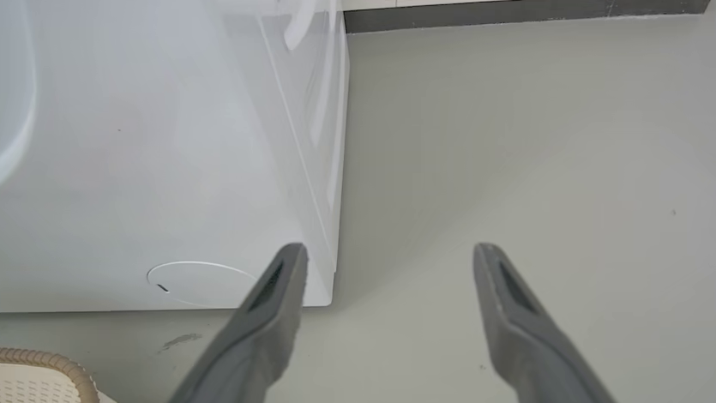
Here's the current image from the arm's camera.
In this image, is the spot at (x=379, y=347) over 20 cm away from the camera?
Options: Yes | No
Yes
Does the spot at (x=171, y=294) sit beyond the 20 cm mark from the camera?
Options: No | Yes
Yes
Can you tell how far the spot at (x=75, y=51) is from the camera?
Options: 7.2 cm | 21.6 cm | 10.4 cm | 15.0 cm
21.6 cm
